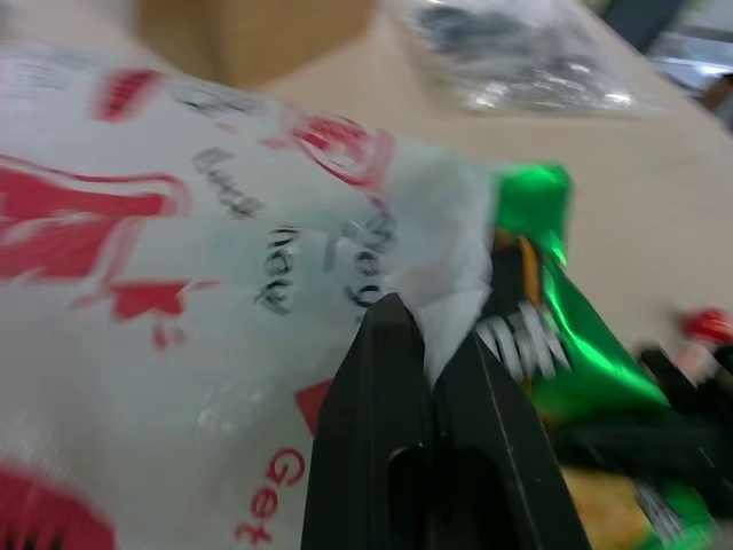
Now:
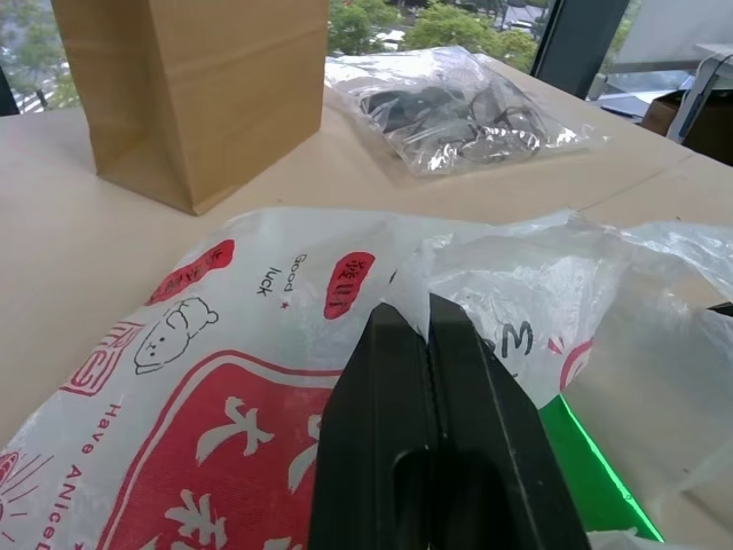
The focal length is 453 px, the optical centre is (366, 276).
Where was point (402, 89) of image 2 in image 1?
[466, 8]
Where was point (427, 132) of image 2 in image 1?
[480, 62]
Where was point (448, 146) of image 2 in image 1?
[498, 83]
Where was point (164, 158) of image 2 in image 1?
[204, 33]
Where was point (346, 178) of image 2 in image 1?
[387, 94]
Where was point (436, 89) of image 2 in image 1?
[502, 17]
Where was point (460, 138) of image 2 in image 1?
[513, 77]
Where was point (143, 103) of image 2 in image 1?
out of view
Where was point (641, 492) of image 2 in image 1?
hidden
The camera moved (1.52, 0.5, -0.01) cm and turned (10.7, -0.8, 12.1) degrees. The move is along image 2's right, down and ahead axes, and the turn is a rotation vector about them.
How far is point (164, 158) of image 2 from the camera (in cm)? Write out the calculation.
Match in image 1: (204, 33)
Lens distortion: small
Without the rotation = (204, 33) rotated by (-10.7, 0.8, -12.1) degrees = (187, 168)
Parallax in x = 187 - 164 = 23 px
Pixels from centre = 187 - 366 = -179 px
Depth = (focal length · move right - pixels from centre · move ahead) / parallax = (453 · 1.52 - (-179) · (-0.01)) / 23 = (688.56 - 1.79) / 23 = 686.77 / 23 = 29.9 cm
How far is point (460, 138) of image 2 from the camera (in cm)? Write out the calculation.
Match in image 1: (513, 77)
Lens distortion: small
Without the rotation = (513, 77) rotated by (-10.7, 0.8, -12.1) degrees = (476, 145)
Parallax in x = 476 - 460 = 16 px
Pixels from centre = 476 - 366 = 110 px
Depth = (focal length · move right - pixels from centre · move ahead) / parallax = (453 · 1.52 - 110 · (-0.01)) / 16 = (688.56 - (-1.1)) / 16 = 689.66 / 16 = 43.1 cm
